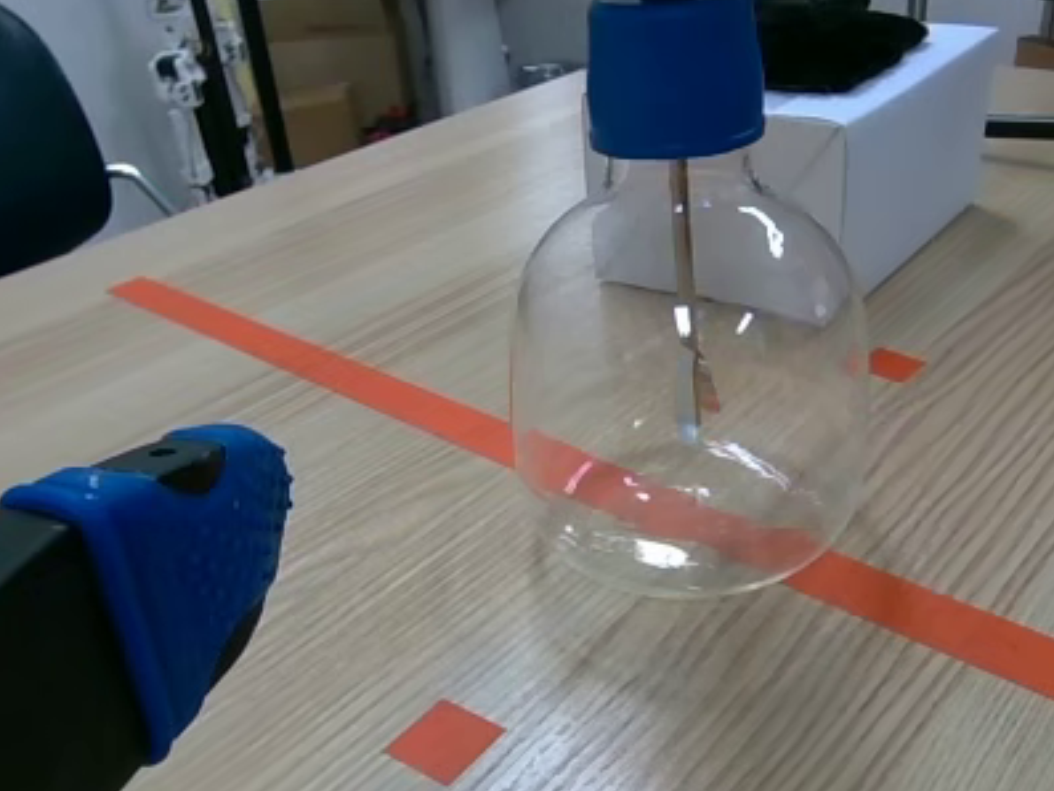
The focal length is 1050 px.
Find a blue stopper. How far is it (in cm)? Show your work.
Pixel: (673, 62)
Edges: (590, 63), (760, 63)
Span in the image = 760 - 590 = 170 px
Real span: about 3.7 cm
Depth = focal length * real span / span in the image = 1050 * 3.7 / 170 = 22.9 cm
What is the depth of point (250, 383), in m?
0.389
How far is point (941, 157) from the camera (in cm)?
43.5
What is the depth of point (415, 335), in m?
0.413
